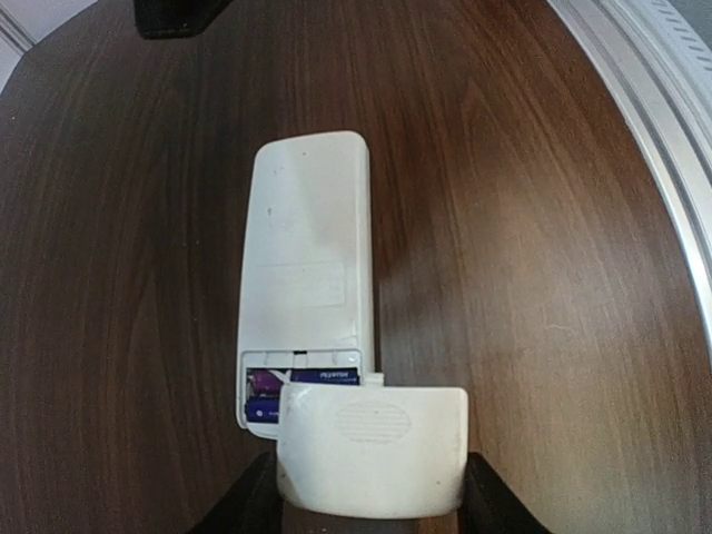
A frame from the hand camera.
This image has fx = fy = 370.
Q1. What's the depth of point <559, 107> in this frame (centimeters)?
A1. 17.1 cm.

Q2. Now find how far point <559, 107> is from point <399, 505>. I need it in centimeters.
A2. 19.9 cm.

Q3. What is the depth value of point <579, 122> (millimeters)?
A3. 166 mm.

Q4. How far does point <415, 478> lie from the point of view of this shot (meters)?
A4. 0.083 m.

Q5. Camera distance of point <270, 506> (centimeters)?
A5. 8.2 cm.

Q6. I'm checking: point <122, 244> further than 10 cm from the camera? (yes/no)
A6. Yes.

